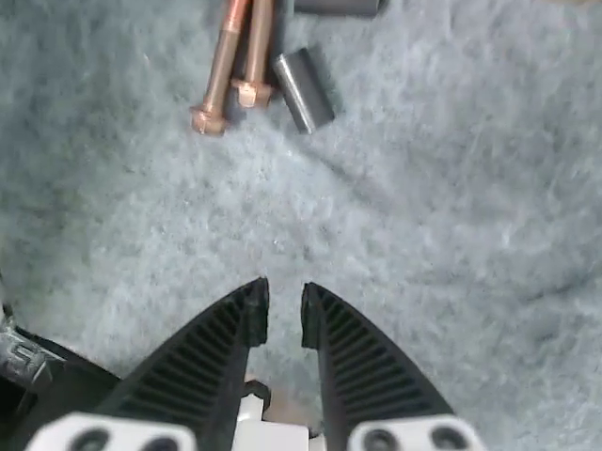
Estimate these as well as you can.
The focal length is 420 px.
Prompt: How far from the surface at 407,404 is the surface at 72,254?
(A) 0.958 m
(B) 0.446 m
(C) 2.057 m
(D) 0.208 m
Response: D

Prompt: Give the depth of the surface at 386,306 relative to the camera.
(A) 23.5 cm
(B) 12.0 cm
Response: A

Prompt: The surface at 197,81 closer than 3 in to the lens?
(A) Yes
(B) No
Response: B

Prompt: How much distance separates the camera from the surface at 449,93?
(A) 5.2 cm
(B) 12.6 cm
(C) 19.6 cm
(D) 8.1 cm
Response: C

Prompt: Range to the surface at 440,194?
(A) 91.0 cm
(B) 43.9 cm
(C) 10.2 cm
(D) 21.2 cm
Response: D

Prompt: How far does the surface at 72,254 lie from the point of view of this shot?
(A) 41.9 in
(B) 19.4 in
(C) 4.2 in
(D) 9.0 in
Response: D

